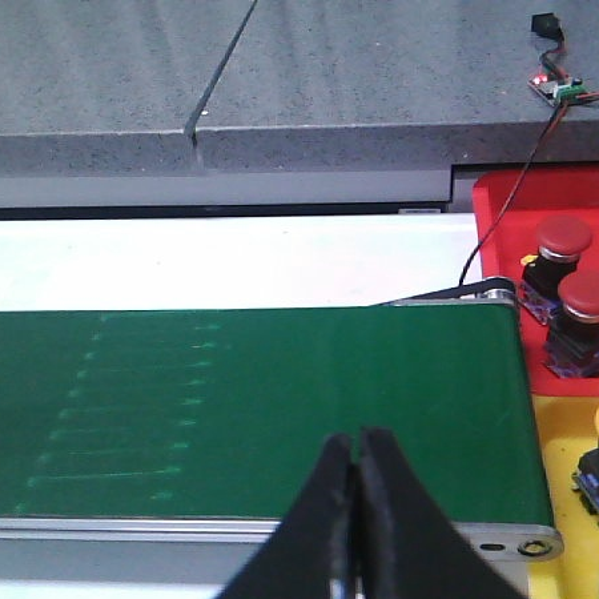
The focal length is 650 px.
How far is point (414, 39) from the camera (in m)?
0.651
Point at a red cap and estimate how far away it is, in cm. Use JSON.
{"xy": [563, 233], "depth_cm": 44.2}
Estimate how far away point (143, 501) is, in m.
0.332
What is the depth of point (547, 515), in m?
0.308
